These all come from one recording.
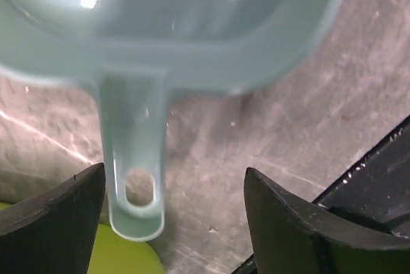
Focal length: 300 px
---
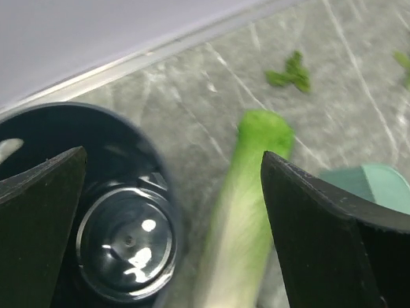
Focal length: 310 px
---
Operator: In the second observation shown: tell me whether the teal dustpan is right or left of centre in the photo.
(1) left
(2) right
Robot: 2
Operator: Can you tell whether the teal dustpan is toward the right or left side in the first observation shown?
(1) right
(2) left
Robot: 2
